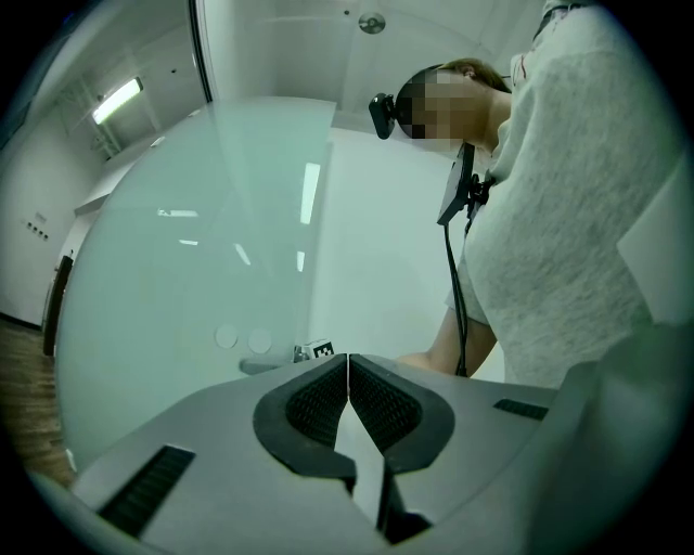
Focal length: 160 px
Query: Based on this photo, what's the distance between pixel [338, 366] and pixel [403, 301] in inches? Format: JSON
Result: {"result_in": 22}
Query: Please verify whether the lens is less than 10 inches from pixel [230, 178]. Format: JSON
Result: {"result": false}
Query: Depth order question: does pixel [403, 301] come after pixel [373, 139] going away from the camera? Format: JSON
Result: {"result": false}
Query: distance camera pixel [412, 347]
Answer in inches. Format: JSON
Result: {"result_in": 22}
